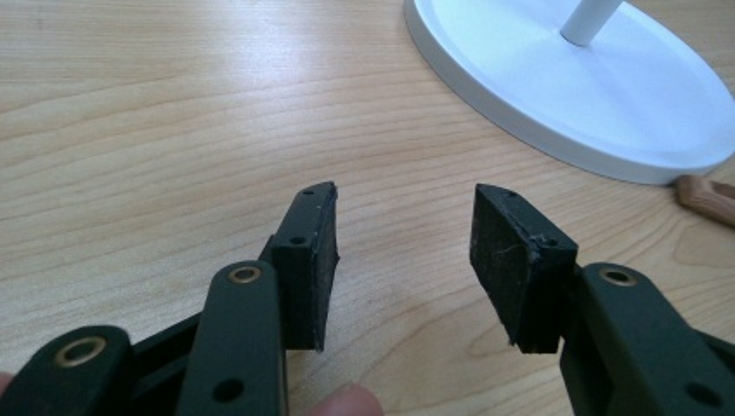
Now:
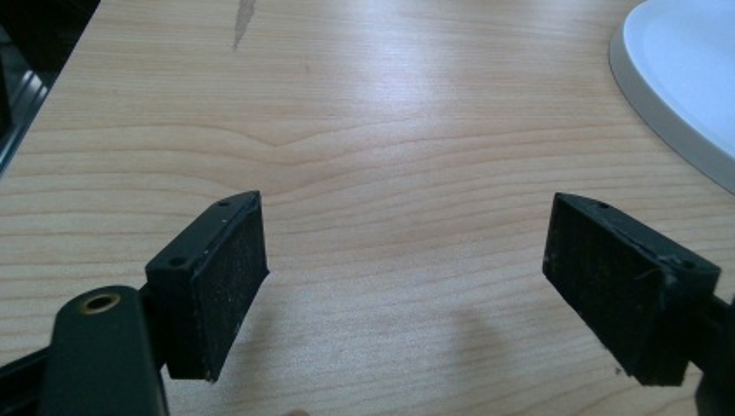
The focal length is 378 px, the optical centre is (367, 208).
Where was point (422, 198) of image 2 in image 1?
[181, 162]
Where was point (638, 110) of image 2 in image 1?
[425, 55]
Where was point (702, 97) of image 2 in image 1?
[478, 41]
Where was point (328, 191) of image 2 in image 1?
[57, 167]
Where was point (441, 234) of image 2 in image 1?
[200, 198]
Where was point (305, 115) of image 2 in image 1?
[32, 79]
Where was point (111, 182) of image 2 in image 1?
out of view
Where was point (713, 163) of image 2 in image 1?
[482, 99]
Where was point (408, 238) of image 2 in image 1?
[159, 207]
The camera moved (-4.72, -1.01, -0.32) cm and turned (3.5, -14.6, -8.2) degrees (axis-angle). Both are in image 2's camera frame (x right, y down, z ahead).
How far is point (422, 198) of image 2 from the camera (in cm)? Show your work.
In image 1: (181, 162)
Lens distortion: small
Corrected for the turn = (181, 162) rotated by (-3.5, 14.6, 8.2) degrees = (296, 171)
Parallax in x = 296 - 422 = -126 px
Pixels from centre = 296 - 367 = -71 px
Depth = (focal length * move right - pixels from centre * move ahead) / parallax = (378 * (-4.72) - (-71) * (-0.32)) / (-126) = (-1784.16 - 22.72) / (-126) = -1806.88 / (-126) = 14.3 cm
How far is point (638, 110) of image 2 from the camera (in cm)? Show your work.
In image 1: (425, 55)
Lens distortion: small
Corrected for the turn = (425, 55) rotated by (-3.5, 14.6, 8.2) degrees = (549, 87)
Parallax in x = 549 - 638 = -89 px
Pixels from centre = 549 - 367 = 182 px
Depth = (focal length * move right - pixels from centre * move ahead) / parallax = (378 * (-4.72) - 182 * (-0.32)) / (-89) = (-1784.16 - (-58.24)) / (-89) = -1725.92 / (-89) = 19.4 cm
